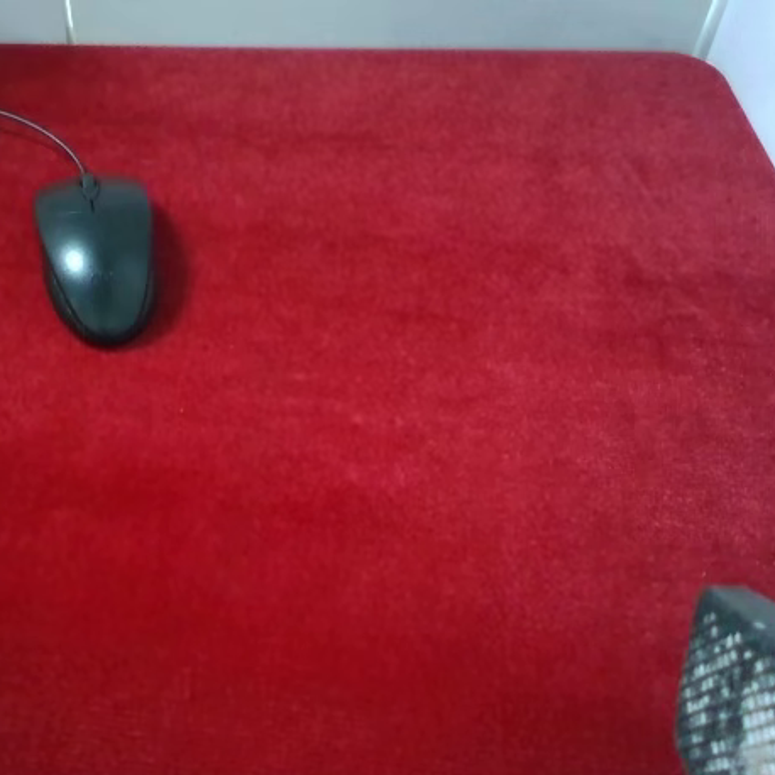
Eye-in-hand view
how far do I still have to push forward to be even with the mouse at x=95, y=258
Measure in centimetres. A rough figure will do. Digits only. 37
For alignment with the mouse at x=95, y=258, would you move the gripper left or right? left
